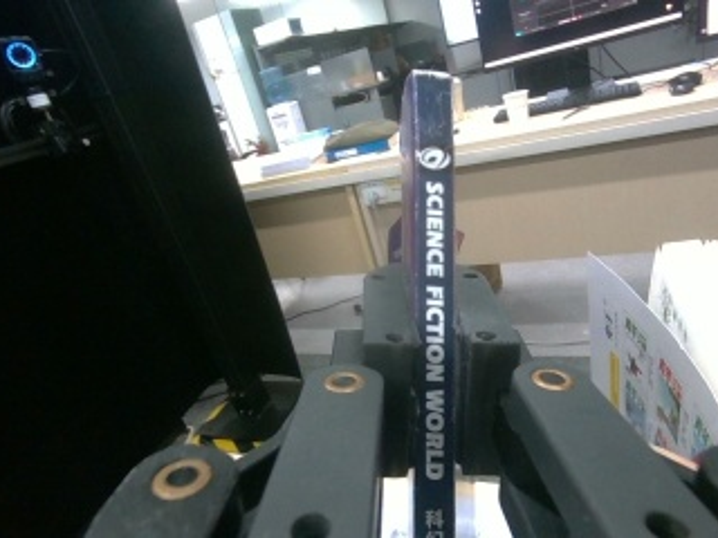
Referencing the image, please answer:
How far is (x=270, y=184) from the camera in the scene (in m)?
1.72

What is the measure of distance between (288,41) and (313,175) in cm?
352.2

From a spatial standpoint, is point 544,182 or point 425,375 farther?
point 544,182

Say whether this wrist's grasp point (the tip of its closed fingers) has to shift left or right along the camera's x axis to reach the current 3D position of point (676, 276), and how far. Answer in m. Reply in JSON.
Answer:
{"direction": "right", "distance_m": 0.132}

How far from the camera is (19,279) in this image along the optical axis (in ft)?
3.94

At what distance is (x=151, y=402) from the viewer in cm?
153.6

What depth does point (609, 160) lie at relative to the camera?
1.29m

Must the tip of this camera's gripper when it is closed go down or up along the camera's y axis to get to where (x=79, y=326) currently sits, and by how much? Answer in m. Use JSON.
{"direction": "down", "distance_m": 0.147}

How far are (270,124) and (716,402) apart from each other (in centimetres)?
495.2

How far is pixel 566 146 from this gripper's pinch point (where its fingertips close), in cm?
135.5

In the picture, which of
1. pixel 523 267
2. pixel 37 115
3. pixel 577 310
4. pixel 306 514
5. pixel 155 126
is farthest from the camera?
pixel 523 267

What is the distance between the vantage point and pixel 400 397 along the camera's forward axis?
79mm

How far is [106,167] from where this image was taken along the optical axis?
140.0cm

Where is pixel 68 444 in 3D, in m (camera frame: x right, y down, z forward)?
(-0.759, 0.461, 1.297)

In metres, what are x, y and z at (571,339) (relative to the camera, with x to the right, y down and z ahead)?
(0.725, 0.241, 1.636)

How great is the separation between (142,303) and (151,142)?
48.5 cm

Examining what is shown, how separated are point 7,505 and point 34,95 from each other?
3.191 feet

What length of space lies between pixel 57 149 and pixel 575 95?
1.50 m

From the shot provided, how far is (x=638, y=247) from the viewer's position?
54.35 inches

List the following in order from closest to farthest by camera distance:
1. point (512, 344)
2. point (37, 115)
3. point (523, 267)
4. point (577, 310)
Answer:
1. point (512, 344)
2. point (37, 115)
3. point (577, 310)
4. point (523, 267)

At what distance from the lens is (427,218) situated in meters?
0.08

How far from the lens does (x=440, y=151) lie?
8.2 centimetres

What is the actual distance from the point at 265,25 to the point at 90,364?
4044 millimetres

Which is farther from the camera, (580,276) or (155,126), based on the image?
(580,276)

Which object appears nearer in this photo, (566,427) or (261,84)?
(566,427)

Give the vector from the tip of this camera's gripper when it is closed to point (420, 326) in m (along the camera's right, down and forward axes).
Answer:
(-0.003, 0.003, -0.030)

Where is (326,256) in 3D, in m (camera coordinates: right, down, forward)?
(-0.116, -0.045, 1.801)
